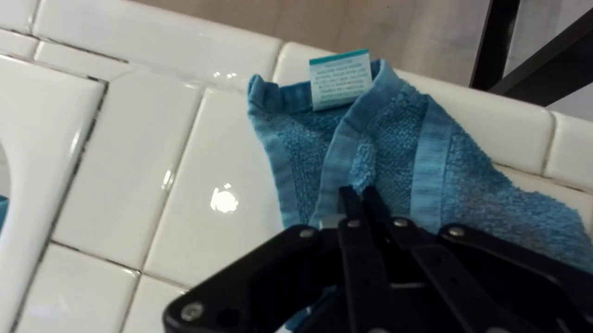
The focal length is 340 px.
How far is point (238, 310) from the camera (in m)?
0.087
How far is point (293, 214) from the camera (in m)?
0.169
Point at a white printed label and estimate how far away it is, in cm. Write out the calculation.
Location: (341, 81)
Opposite edges: (310, 86), (371, 73)
Span in the image = sqrt((371 - 310)**2 + (86 - 73)**2) = 62 px
Physical span ~ 3.2 cm
Distance from the camera = focal length * physical span / span in the image = 340 * 3.2 / 62 = 17.5 cm
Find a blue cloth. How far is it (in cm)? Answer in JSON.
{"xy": [389, 133], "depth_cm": 17.3}
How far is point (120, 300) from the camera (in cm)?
18.5
